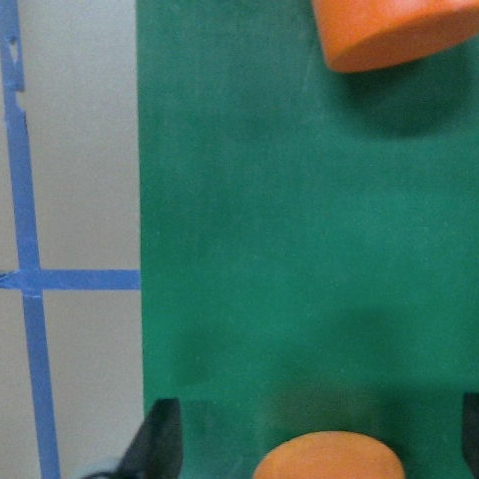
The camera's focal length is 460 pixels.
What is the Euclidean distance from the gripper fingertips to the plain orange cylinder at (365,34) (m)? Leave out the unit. 0.118
